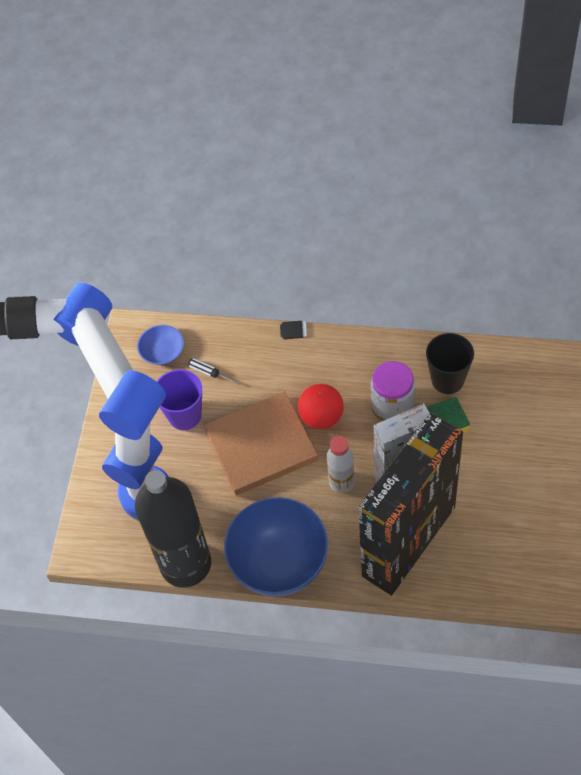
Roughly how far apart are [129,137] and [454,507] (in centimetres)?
201.3

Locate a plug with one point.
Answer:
(293, 330)

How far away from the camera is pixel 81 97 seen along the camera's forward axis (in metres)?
3.778

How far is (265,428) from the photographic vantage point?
2.159m

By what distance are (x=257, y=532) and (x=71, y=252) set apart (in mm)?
1640

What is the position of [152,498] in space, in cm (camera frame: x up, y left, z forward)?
(-16.3, 20.3, 181.3)

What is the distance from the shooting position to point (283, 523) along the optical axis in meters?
2.067

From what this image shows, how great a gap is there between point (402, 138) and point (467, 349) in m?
1.597

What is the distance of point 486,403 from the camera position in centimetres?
217.8

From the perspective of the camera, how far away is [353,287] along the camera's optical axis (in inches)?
131.71

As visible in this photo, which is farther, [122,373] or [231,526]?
[231,526]

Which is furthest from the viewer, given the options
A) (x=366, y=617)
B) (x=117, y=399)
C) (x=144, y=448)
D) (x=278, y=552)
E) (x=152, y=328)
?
(x=366, y=617)

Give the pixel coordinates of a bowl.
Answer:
(276,546)

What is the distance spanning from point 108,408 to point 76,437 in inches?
55.62

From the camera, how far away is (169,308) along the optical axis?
3353mm

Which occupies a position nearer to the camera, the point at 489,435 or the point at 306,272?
the point at 489,435

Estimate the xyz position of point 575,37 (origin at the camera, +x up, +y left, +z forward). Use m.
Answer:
(0.933, -0.759, 3.293)

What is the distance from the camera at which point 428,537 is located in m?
2.020

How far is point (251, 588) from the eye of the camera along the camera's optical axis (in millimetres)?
1958
